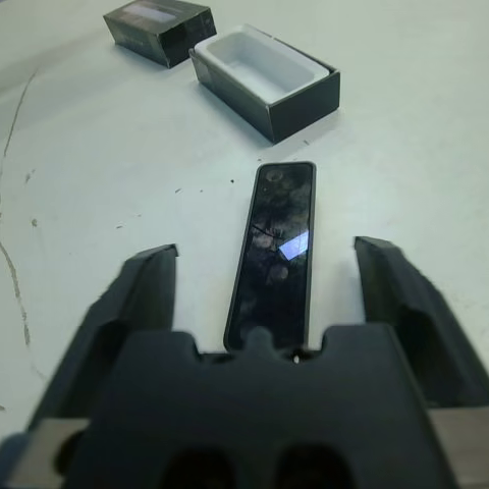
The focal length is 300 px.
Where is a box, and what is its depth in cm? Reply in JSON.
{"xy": [291, 94], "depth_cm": 16.0}
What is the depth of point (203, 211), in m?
0.15
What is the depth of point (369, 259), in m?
0.10
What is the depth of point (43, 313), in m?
0.14
